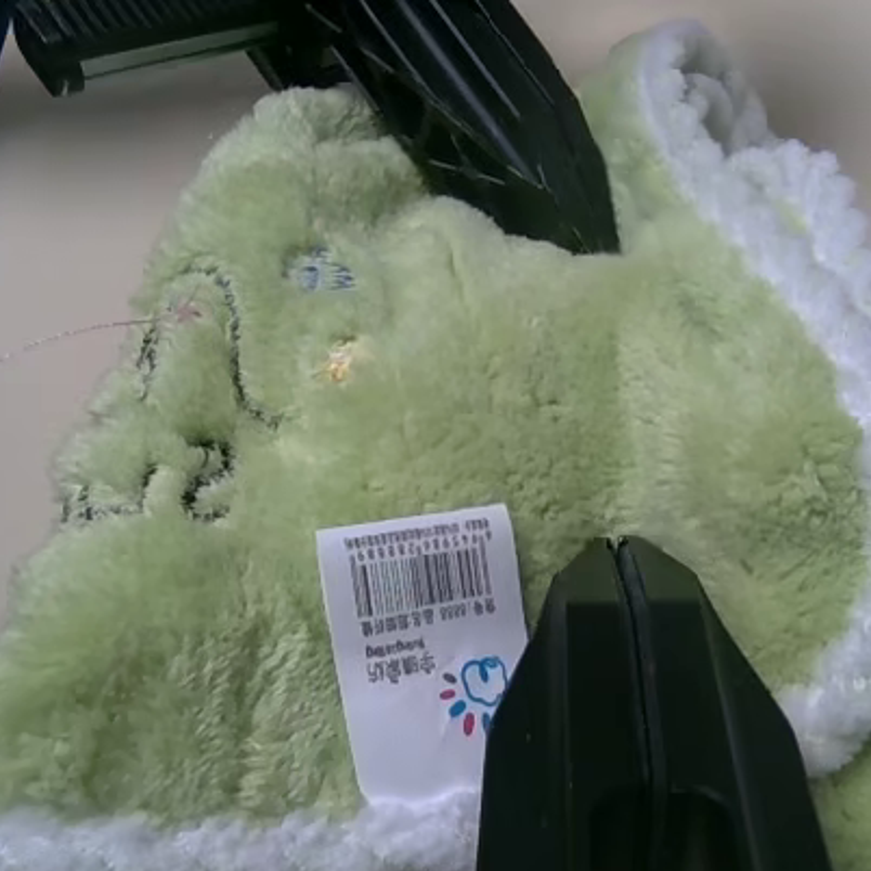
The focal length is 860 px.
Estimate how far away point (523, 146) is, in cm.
16.0
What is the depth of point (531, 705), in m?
0.095
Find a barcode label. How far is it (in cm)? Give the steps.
Pixel: (419, 599)
Endpoints: (411, 516), (450, 790)
Size in pixels = sqrt((450 - 411)**2 + (790 - 516)**2) = 277 px
True size ~ 3.9 cm
Depth = focal length * true size / size in pixels = 860 * 3.9 / 277 = 12.1 cm
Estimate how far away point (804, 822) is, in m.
0.078
